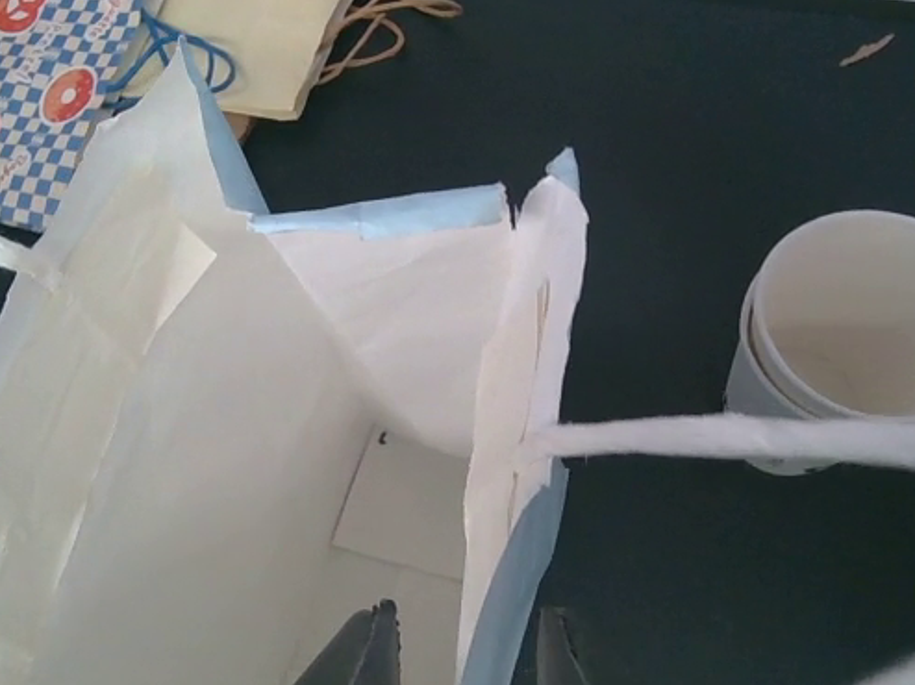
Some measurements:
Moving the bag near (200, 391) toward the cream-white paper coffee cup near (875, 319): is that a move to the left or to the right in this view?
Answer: right
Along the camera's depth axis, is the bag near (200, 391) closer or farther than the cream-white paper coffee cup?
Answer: closer
